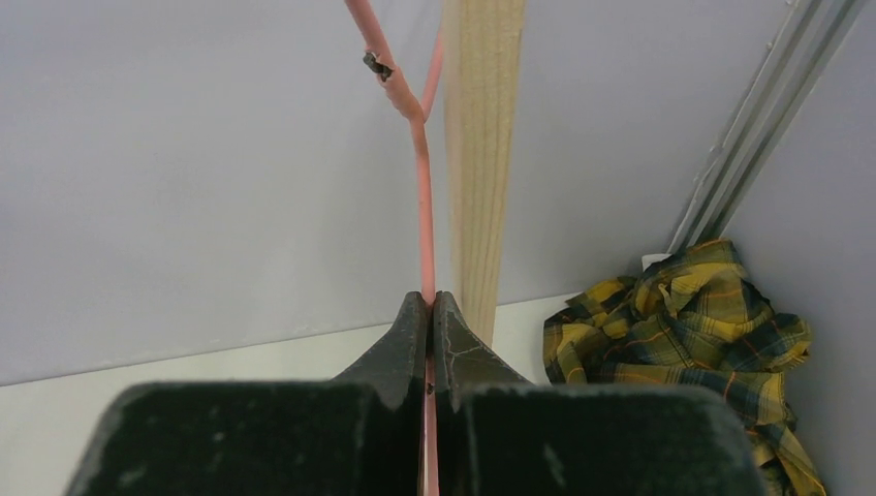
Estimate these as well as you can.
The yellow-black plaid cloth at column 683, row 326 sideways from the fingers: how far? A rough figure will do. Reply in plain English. Roughly 25cm right for the yellow-black plaid cloth at column 683, row 326.
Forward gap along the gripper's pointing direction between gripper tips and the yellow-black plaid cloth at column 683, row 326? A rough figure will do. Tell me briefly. Roughly 14cm.
